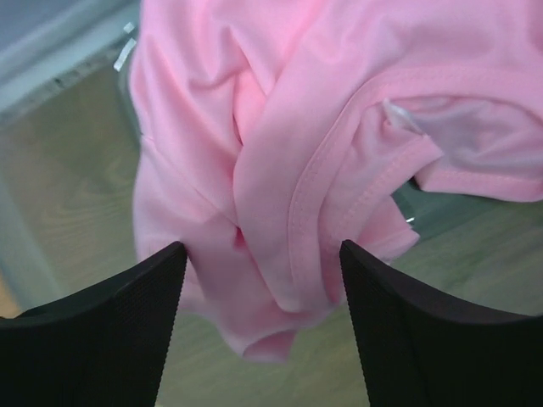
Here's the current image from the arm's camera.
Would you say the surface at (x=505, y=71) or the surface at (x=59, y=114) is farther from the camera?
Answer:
surface at (x=59, y=114)
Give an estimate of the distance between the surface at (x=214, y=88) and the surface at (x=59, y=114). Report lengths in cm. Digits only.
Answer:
12.2
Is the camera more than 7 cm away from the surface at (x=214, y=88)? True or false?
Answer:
True.
